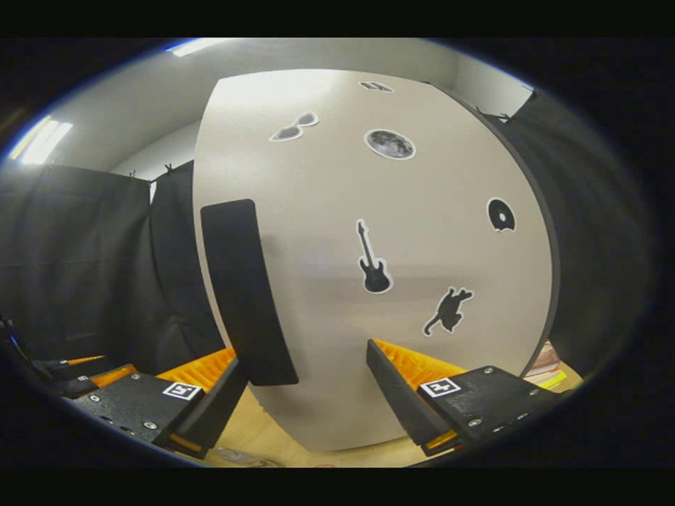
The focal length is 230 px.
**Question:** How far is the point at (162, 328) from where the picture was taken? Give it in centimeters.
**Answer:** Close to 56.8 cm.

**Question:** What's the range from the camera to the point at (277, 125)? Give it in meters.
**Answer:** I'd estimate 0.145 m.

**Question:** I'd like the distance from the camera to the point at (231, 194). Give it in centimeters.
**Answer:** About 13.8 cm.

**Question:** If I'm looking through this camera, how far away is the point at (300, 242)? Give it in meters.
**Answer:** About 0.141 m from the camera.

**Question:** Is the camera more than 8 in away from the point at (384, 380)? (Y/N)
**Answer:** N.

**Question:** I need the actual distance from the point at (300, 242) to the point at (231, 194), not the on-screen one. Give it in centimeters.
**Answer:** Close to 6.3 cm.

